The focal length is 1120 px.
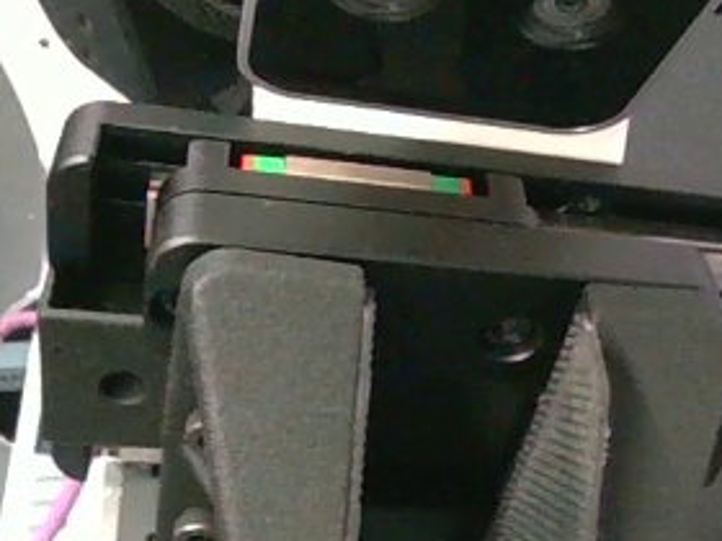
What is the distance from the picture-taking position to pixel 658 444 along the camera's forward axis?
0.411ft

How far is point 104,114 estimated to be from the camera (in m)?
0.142

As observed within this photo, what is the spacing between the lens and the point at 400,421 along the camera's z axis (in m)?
0.148

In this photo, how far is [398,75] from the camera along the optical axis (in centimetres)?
11.4

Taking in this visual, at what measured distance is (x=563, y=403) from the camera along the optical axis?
13.1cm

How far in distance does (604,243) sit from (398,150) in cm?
2.9

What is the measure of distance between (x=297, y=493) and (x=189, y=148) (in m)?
0.046

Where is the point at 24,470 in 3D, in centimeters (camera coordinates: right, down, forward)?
(-14.0, 8.4, 47.9)

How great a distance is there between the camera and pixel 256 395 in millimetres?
121

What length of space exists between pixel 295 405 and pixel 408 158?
39mm

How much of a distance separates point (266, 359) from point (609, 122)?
0.045m

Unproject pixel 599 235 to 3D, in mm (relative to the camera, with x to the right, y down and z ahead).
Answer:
(30, -4, 137)

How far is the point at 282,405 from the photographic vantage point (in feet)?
0.397

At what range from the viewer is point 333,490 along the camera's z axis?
11.9 centimetres

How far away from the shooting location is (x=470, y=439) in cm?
15.1

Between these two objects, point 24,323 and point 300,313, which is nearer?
point 300,313

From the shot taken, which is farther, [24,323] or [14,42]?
[24,323]

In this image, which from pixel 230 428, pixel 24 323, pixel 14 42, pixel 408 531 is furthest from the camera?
pixel 24 323

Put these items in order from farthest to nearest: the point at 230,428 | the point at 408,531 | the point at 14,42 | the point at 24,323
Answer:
the point at 24,323
the point at 14,42
the point at 408,531
the point at 230,428

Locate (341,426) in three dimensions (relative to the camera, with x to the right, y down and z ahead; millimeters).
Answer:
(-2, 17, 121)

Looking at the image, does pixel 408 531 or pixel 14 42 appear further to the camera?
pixel 14 42
